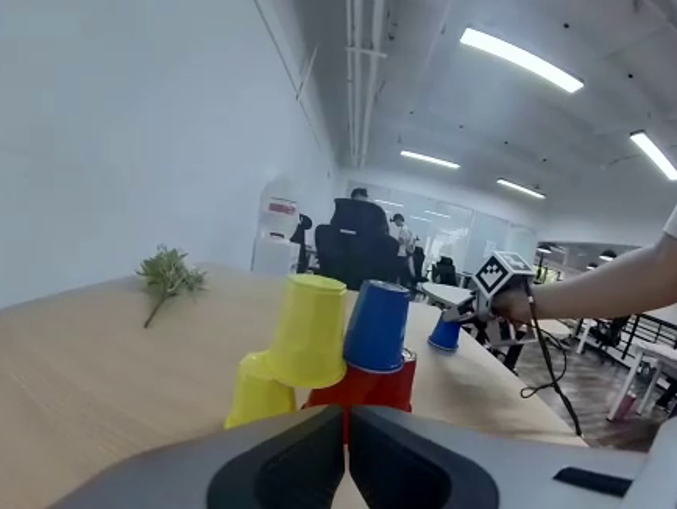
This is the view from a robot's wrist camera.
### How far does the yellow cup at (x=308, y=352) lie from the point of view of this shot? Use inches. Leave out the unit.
6

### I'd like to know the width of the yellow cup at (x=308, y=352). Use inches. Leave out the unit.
2

